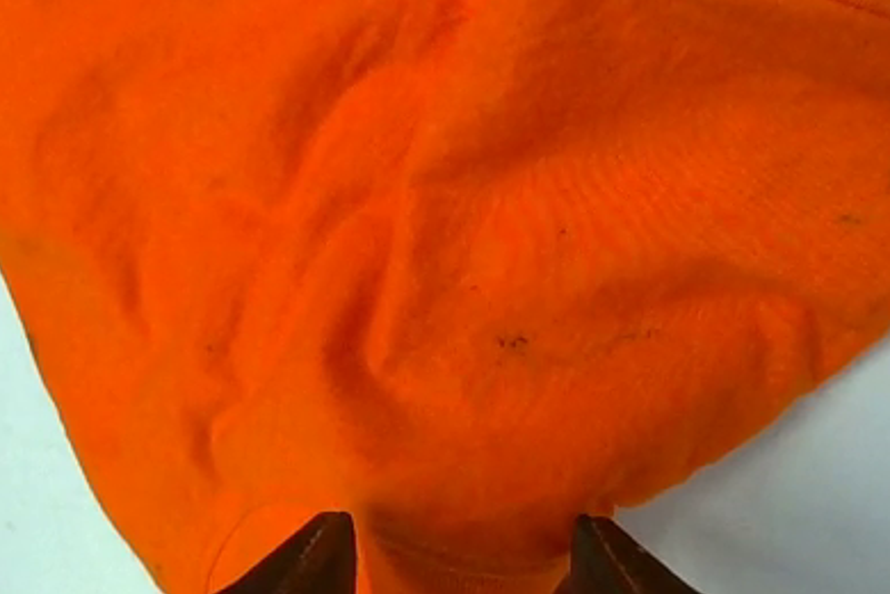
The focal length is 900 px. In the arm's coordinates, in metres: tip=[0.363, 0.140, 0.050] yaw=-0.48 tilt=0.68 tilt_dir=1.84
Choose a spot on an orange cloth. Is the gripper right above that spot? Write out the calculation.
Orange cloth: at (430, 199)
Going straight down, the gripper lands at: (492, 505)
Error right in the picture ≈ -0.017 m
Error up in the picture ≈ 0.050 m
Picture right, in the arm's axes = (cos(yaw), sin(yaw)) = (cos(-0.48), sin(-0.48)) = (0.887, -0.462)
Picture up, in the arm's axes = (-sin(yaw), cos(yaw)) = (0.462, 0.887)
Move = error right · picture right + error up · picture up = -0.017 · (0.887, -0.462) + 0.050 · (0.462, 0.887) = (0.008, 0.052) m
Goal = tip + move = (0.363, 0.140) + (0.008, 0.052) = (0.371, 0.192) m
Length of the move = √(0.008² + 0.052²) = 0.053 m
Lined up (within 0.02 m)? 0.053 ≥ 0.02, so no
